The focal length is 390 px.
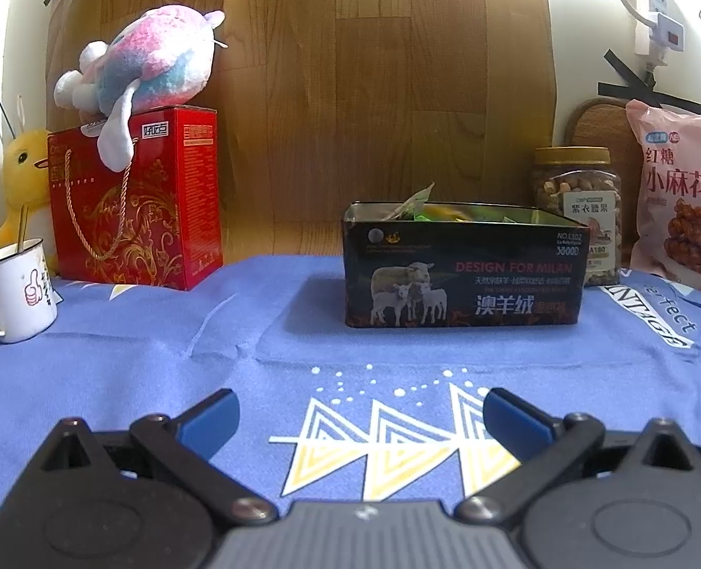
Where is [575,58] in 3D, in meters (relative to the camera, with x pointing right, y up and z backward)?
(0.292, 0.304, -0.386)

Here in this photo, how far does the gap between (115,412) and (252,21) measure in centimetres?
46.6

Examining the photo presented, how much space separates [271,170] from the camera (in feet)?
1.572

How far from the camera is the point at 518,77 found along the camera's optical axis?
393 millimetres

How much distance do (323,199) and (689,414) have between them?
0.448 meters

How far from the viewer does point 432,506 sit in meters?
0.059

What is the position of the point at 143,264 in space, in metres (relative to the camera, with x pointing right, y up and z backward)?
(-0.232, 0.025, -0.394)

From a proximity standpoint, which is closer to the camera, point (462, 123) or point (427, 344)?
point (427, 344)

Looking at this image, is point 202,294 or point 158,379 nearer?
point 158,379

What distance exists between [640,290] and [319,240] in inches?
15.51

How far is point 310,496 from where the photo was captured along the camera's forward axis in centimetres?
15.4

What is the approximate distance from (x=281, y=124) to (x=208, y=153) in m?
0.099

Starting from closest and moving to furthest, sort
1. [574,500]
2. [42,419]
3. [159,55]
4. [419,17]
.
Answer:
1. [574,500]
2. [42,419]
3. [159,55]
4. [419,17]

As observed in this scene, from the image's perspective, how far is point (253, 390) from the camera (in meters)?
0.225

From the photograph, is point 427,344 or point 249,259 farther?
point 249,259

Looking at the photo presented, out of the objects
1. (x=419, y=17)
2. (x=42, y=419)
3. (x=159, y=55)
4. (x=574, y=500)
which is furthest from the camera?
(x=419, y=17)

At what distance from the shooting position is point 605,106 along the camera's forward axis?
397 mm

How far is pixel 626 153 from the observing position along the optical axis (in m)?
0.402

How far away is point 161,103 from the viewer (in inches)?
13.84

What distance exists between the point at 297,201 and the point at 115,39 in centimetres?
31.7

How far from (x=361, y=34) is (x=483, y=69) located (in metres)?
0.152

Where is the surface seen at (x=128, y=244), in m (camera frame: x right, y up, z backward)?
(-0.250, 0.047, -0.387)

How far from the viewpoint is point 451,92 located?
414 mm
